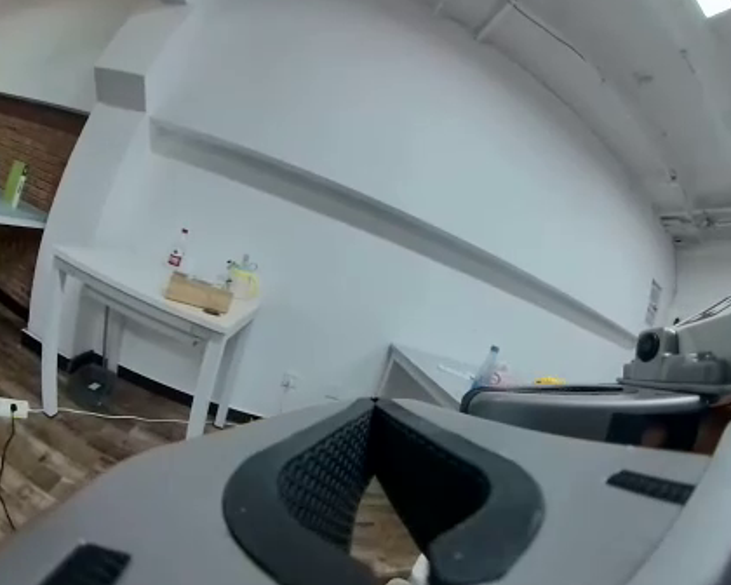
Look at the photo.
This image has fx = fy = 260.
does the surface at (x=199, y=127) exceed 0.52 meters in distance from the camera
Yes
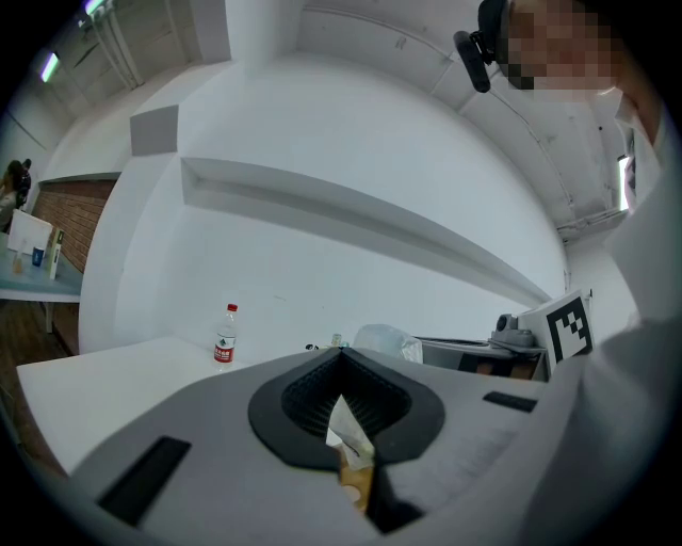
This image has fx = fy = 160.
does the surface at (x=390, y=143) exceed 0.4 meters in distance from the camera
Yes
